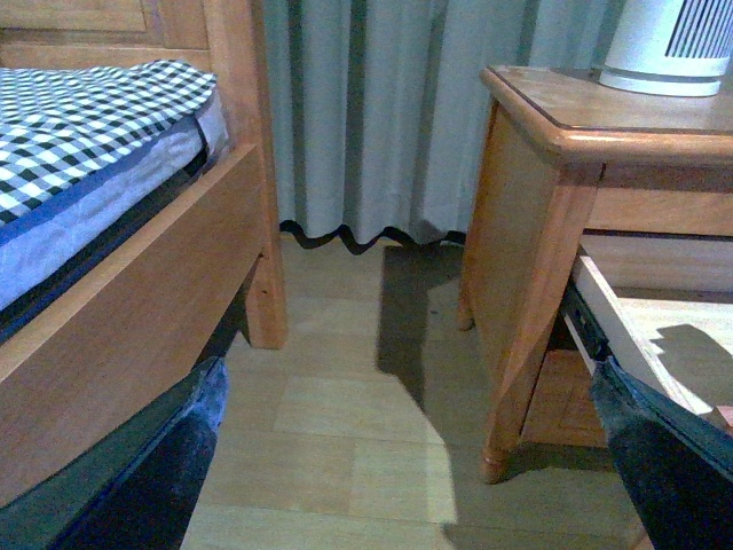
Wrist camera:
Range to the spot at pixel [44, 325]? Answer in a sentence.
The spot at pixel [44, 325] appears at a camera distance of 10.7 in.
How far away does the nightstand at [533, 229] sit from the point where this was shot? Answer in a sentence.
The nightstand at [533, 229] has a depth from the camera of 17.7 in.
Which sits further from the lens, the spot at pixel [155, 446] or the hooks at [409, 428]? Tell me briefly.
I can't tell, because I don't see any hooks.
